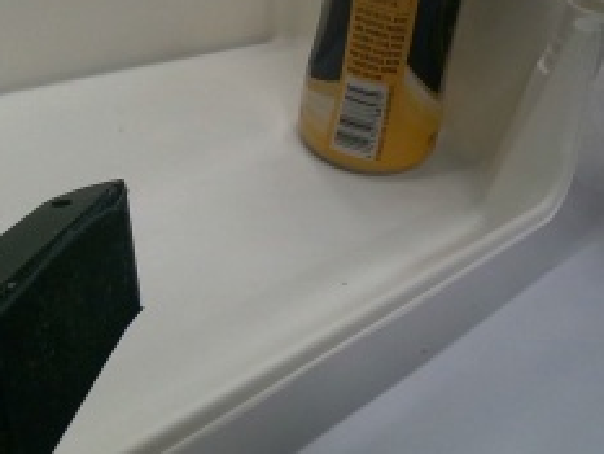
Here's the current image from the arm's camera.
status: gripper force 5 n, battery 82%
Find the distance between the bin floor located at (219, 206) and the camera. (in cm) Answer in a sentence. Looking through the camera, the bin floor located at (219, 206) is about 21 cm away.
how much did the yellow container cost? can't tell from the photo
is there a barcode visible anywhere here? yes, there is
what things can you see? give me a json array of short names ["yellow and dark container with a barcode", "white tray or bin", "dark gripper finger"]
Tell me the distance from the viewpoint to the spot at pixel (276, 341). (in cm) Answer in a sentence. The spot at pixel (276, 341) has a depth from the camera of 17 cm.
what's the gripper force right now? 5 n
